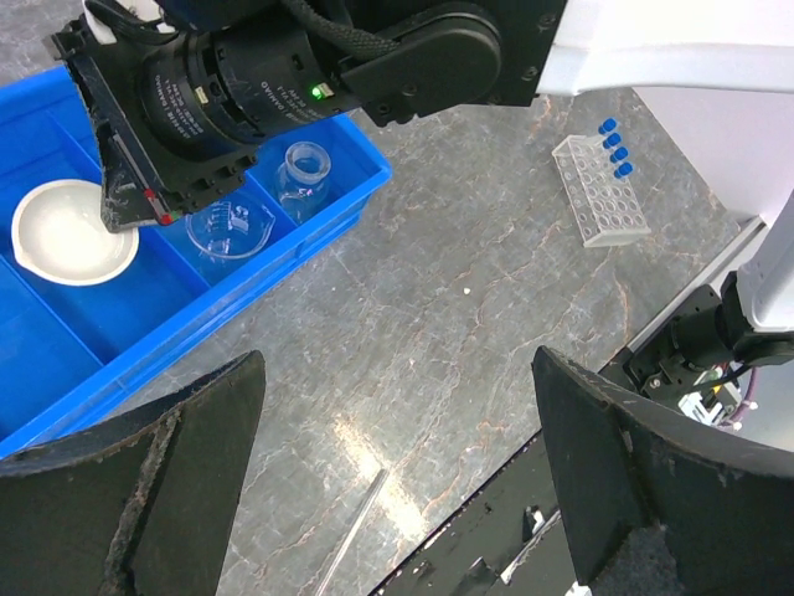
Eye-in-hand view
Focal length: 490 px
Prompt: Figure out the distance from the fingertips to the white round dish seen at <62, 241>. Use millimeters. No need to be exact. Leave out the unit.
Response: 267

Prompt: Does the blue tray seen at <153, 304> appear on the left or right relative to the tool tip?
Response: left

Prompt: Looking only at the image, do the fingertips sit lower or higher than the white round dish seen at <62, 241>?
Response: lower

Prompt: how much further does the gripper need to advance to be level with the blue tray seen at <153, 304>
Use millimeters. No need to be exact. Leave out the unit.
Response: 156

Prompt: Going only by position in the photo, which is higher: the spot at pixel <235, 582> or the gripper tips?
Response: the gripper tips

